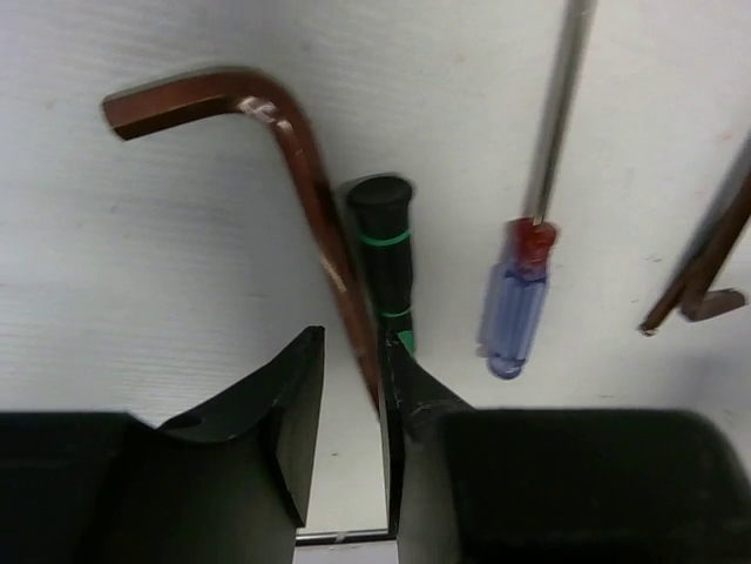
[request] Imagine a barrier running down the right edge of the frame. Which would be nearer to it sideways, the blue-handled screwdriver @ 518,288 or the green-handled screwdriver @ 379,200?
[reply] the blue-handled screwdriver
[request] Would rotating the camera to the left push the blue-handled screwdriver @ 518,288 further from the centre of view?
[reply] yes
[request] After a left-right flip of the picture, where would the thin brown hex key @ 153,108 sit relative to the green-handled screwdriver @ 379,200: right or left?
[reply] right
[request] Suppose one were moved onto the camera's line of sight to the other, both keeping their distances. Which of the thin brown hex key @ 153,108 or the blue-handled screwdriver @ 518,288 would do the blocking?
[reply] the thin brown hex key
[request] If a hook dragged the thin brown hex key @ 153,108 horizontally until it lined up with the picture's centre, would it move right or left?
[reply] right
